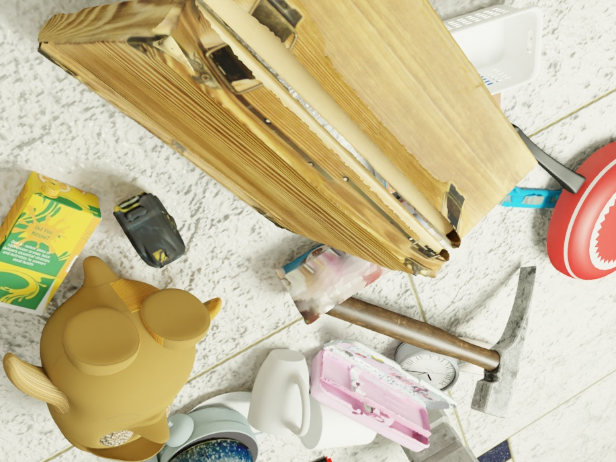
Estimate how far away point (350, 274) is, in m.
0.665
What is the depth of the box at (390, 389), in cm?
82.3
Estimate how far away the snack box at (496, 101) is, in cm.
68.0
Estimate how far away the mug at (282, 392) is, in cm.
75.8
